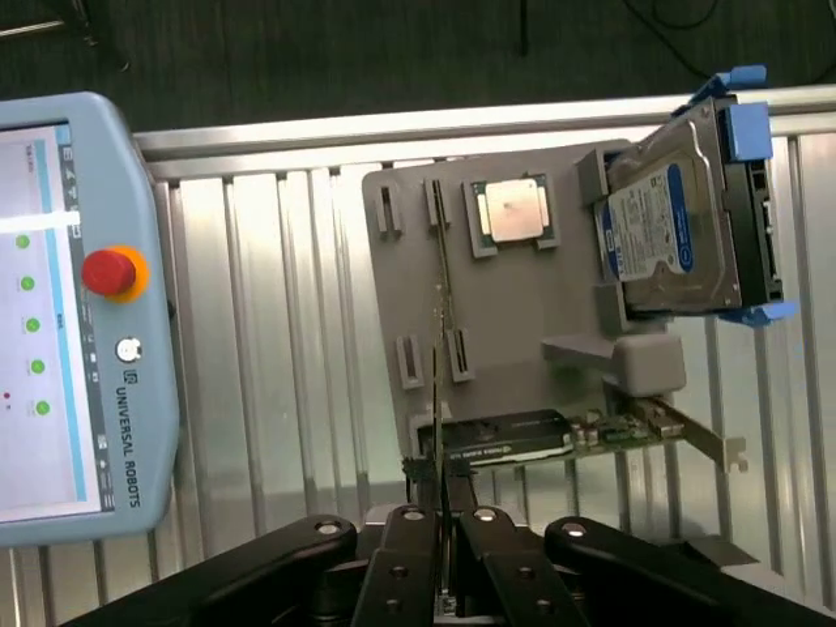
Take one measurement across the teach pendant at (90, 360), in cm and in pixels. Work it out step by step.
Actual size ≈ 29.6 cm
Edges: (90, 93), (90, 538)
Apparent size = 538 − 93 = 445 px
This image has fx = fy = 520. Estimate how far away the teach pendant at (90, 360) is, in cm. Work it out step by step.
Distance from the camera = focal length × actual size / apparent size = 520 × 29.6 / 445 = 34.6 cm
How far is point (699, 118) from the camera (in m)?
0.247
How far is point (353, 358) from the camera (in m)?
0.384
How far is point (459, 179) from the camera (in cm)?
38.0
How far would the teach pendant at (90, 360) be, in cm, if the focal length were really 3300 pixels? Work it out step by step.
Distance from the camera = focal length × actual size / apparent size = 3300 × 29.6 / 445 = 219.5 cm
